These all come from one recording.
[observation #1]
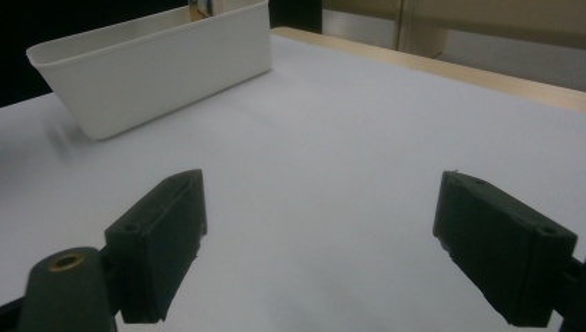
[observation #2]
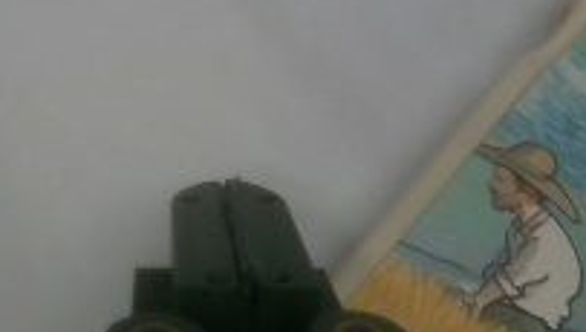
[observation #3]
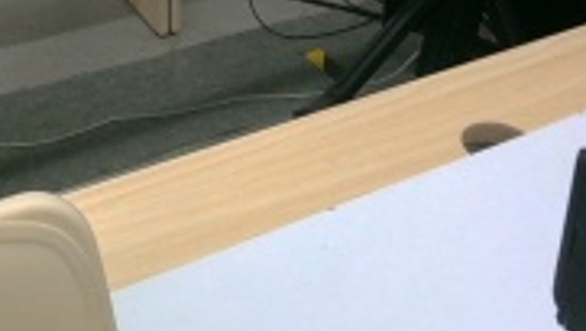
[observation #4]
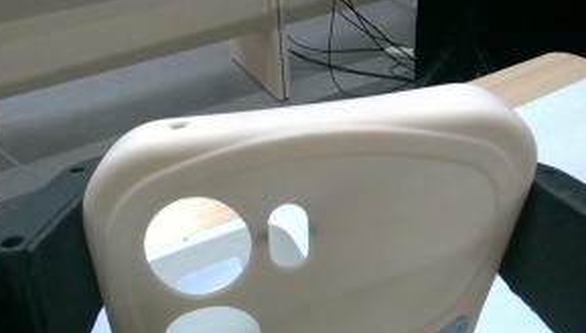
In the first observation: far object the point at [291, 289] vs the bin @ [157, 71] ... The bin @ [157, 71].
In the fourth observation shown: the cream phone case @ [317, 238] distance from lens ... 80 mm.
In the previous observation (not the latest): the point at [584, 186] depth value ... 98 mm.
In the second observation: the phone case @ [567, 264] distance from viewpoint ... 101 mm.
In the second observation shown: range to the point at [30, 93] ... 120 mm.
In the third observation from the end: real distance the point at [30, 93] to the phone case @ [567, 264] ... 99 mm.
